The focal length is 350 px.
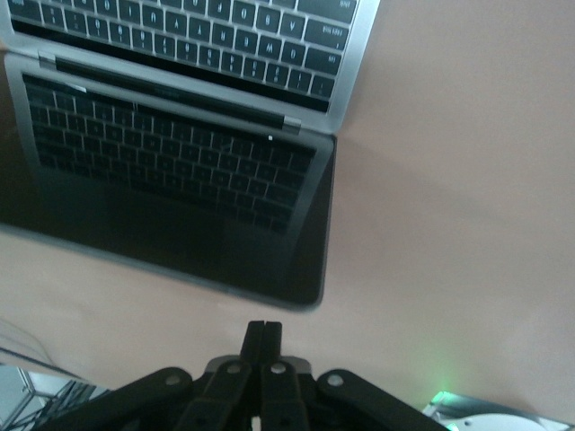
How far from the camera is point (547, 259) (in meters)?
0.34

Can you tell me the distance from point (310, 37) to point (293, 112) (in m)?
0.06

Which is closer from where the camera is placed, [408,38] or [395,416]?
[395,416]

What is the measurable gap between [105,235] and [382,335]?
373mm

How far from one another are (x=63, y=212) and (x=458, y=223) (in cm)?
32.2

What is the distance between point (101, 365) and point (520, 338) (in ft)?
2.06

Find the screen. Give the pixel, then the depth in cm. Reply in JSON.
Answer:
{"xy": [171, 203], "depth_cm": 19.3}

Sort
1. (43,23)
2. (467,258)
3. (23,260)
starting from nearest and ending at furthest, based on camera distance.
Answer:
(43,23), (467,258), (23,260)

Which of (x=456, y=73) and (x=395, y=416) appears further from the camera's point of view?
(x=456, y=73)

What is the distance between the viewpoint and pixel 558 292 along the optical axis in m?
0.36

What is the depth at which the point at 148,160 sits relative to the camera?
0.22 meters

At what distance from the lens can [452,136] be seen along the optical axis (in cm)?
29.1

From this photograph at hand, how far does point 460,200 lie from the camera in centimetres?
32.2

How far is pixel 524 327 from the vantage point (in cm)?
39.9

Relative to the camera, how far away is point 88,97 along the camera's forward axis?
272 millimetres

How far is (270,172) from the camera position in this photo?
9.32 inches

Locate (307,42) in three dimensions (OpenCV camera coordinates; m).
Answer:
(0.014, -0.131, 0.261)

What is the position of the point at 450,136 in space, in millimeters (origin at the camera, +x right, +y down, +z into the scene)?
(135, -67, 291)
